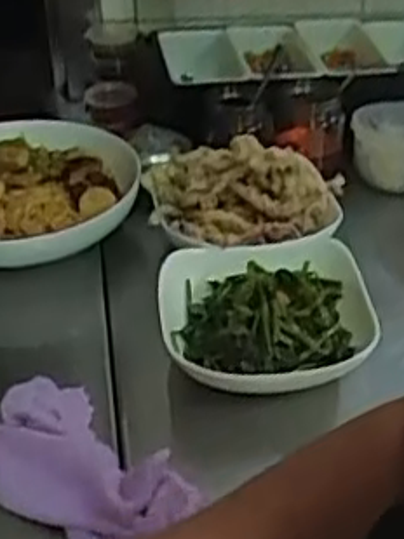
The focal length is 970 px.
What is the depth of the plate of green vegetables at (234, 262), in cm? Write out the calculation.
Endpoints: (159, 315), (378, 316)
True size ≈ 15.9 cm
Size in the image = √((378 - 159)² + (316 - 315)²) = 219 px
Depth = focal length × true size / size in the image = 970 × 15.9 / 219 = 70.4 cm
